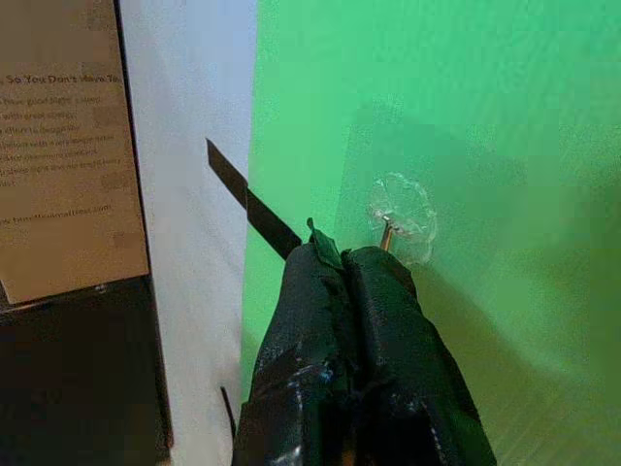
> Find a green sheet and give the pixel.
(467, 116)
> Give a pixel on a hook, and its distance along the optical axis in metres.
(399, 216), 0.106 meters
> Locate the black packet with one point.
I can't see the black packet here.
> closest to cam between point (45, 307) and point (451, 307)?
Should be point (451, 307).
> Using depth, how far is point (501, 116) from point (450, 27)? (in metres)
0.023 meters or so.
